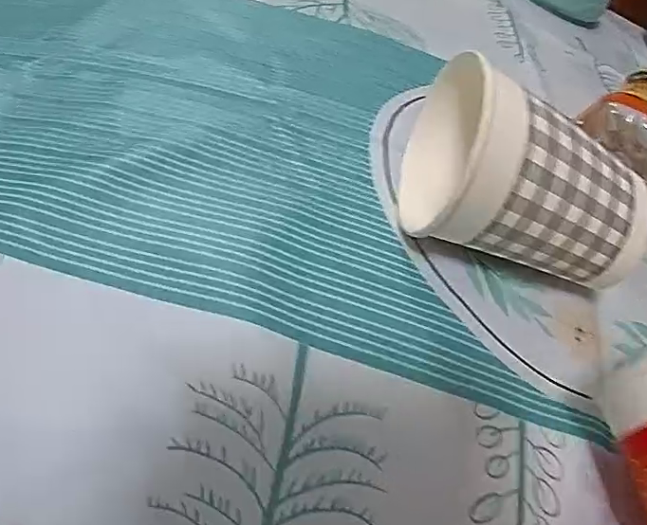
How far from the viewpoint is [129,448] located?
5.61 inches

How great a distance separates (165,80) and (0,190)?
0.096m

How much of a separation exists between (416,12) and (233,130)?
214 mm

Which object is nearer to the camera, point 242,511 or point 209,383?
point 242,511

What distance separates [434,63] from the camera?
1.086 feet

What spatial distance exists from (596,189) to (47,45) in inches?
9.73

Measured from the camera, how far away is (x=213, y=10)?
30.7 cm

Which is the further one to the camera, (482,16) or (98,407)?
(482,16)

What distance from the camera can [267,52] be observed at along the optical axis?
0.286 m

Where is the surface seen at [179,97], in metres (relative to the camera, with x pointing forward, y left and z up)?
(0.243, 0.058, 0.074)

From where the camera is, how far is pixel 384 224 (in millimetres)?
226

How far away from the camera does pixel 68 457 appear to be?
0.135 meters

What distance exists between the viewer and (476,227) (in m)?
0.193

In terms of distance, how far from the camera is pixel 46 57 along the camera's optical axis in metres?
0.246

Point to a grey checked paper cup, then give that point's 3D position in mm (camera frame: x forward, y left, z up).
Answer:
(522, 176), at (182, -65, 30)

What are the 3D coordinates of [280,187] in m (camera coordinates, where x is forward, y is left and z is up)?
(0.223, 0.016, 0.029)

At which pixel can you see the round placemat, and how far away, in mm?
(474, 318), 209 mm

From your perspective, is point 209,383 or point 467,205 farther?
point 467,205

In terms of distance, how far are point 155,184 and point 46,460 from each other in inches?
4.33
